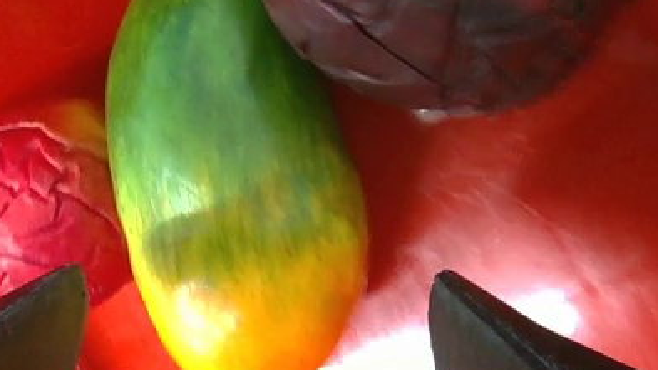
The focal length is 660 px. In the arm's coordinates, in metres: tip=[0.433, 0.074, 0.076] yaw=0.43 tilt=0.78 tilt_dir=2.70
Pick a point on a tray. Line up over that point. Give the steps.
Tray: pixel (625, 208)
Going straight down, the gripper lands at: (255, 284)
Offset right in the picture ≈ 0.067 m
Offset up in the picture ≈ 0.014 m
Picture right, in the arm's axes = (cos(yaw), sin(yaw)) = (cos(0.43), sin(0.43)) = (0.909, 0.417)
Picture up, in the arm's axes = (-sin(yaw), cos(yaw)) = (-0.417, 0.909)
Move = offset right · picture right + offset up · picture up = 0.067 · (0.909, 0.417) + 0.014 · (-0.417, 0.909) = (0.055, 0.041) m
New position = tip + move = (0.433, 0.074) + (0.055, 0.041) = (0.488, 0.115) m
Distance to move = √(0.055² + 0.041²) = 0.069 m
Lined up before the move (within 0.02 m)? 0.069 ≥ 0.02, so no
